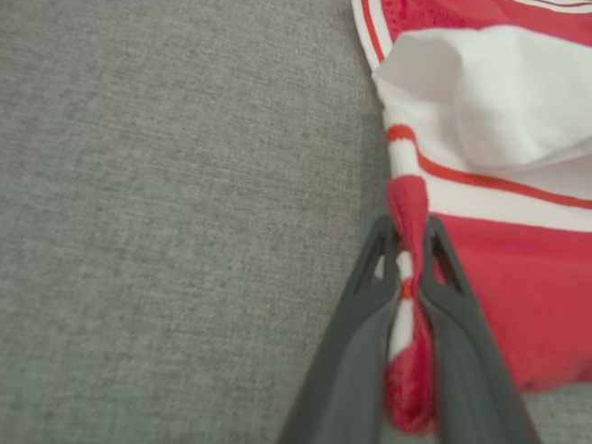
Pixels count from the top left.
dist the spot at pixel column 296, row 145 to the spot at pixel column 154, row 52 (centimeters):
5.2
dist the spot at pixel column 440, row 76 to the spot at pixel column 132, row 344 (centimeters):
9.8
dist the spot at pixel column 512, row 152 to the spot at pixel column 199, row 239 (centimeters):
8.1
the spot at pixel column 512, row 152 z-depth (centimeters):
10.5
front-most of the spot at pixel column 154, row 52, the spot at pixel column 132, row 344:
spot at pixel column 132, row 344
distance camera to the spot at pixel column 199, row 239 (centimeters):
11.2
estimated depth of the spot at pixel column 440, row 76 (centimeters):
11.3
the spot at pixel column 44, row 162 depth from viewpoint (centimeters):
11.6
